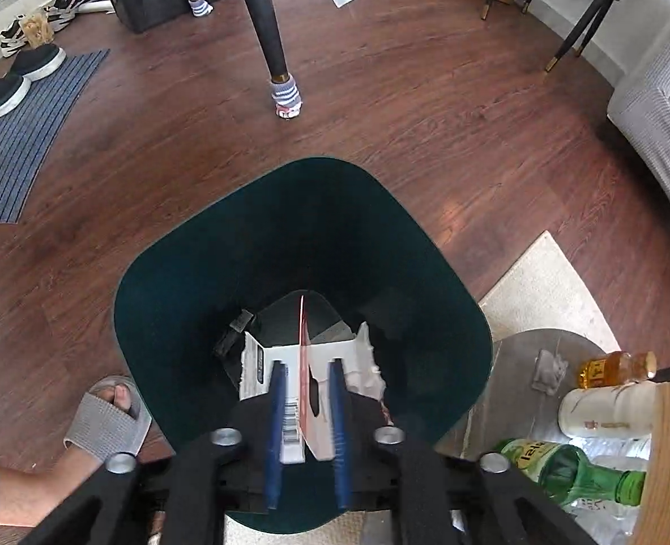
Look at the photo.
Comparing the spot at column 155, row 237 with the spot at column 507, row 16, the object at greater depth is the spot at column 507, row 16.
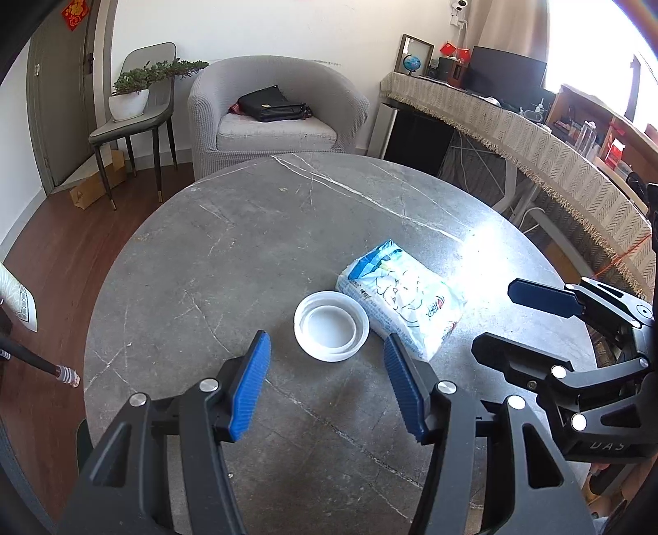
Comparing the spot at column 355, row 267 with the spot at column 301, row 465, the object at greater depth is the spot at column 355, row 267.
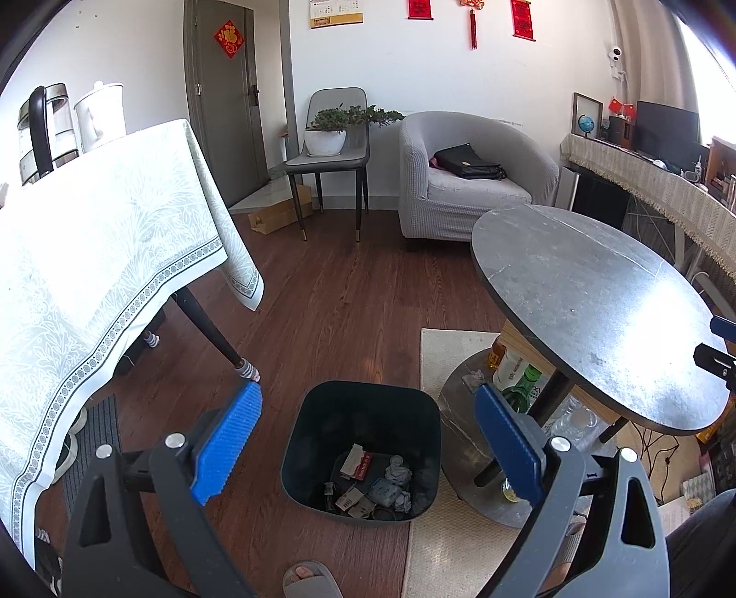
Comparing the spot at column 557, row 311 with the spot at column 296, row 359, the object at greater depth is the spot at column 296, row 359.
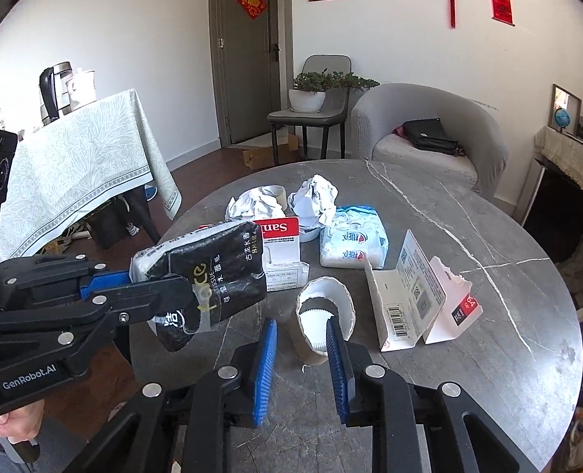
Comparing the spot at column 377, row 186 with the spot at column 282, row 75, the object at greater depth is the spot at column 282, row 75.
